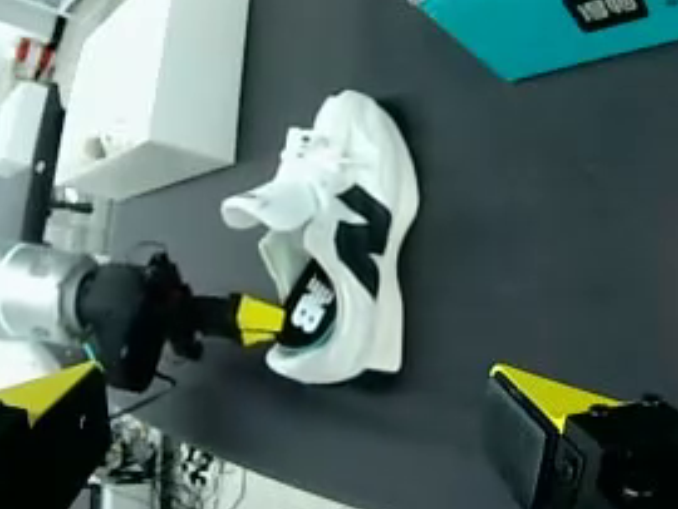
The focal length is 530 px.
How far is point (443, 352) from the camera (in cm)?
44.6
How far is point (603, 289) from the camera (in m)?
0.355
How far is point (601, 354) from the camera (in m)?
0.343
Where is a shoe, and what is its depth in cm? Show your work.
Position in the image: (337, 209)
Endpoints: (299, 129), (373, 368)
Size in pixels = sqrt((373 - 299)^2 + (368 - 129)^2) = 250 px
Real size ≈ 23.8 cm
Depth = focal length * real size / size in pixels = 530 * 23.8 / 250 = 50.5 cm
